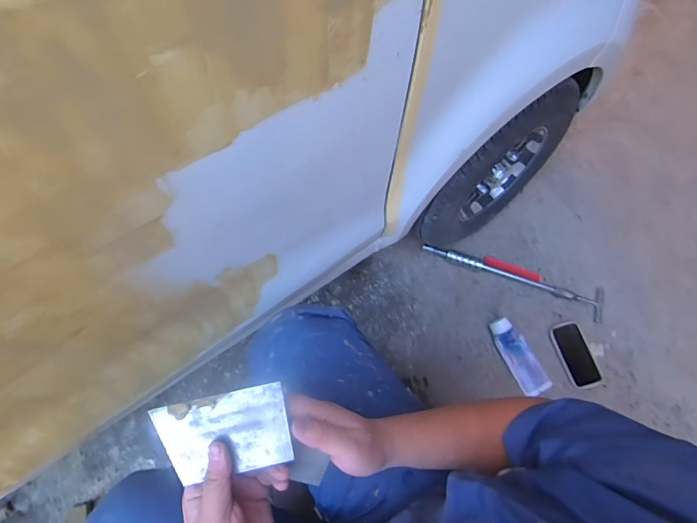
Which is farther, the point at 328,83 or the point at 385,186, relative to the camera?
the point at 385,186

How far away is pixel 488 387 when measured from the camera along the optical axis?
3.204 ft

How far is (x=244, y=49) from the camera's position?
29.2 cm

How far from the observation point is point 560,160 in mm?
1186

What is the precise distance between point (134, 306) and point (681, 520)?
1.661 feet

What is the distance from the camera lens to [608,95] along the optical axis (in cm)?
129.4

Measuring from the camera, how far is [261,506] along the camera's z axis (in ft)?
1.28

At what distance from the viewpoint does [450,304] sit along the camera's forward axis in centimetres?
104.1

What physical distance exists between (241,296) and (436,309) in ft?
1.96

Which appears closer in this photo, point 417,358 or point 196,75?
point 196,75

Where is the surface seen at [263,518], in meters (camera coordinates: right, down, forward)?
(-0.083, 0.250, 0.384)

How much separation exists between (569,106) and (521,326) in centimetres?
53.6

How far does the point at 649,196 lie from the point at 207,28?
1420 mm

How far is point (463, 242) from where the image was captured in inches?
42.58

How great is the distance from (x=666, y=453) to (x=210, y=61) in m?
0.44

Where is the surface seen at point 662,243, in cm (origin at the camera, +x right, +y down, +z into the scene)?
(94.5, -5.4, 118.4)

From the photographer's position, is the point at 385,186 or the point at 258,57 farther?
the point at 385,186

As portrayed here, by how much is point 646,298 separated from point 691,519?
1.11 meters

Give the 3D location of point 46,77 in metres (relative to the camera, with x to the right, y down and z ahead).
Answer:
(-0.176, -0.108, 0.230)

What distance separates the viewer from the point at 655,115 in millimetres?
1281

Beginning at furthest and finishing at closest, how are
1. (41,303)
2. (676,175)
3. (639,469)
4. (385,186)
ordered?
(676,175)
(385,186)
(41,303)
(639,469)

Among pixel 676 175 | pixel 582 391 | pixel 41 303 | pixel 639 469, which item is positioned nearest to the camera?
pixel 639 469

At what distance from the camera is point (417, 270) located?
1.07m
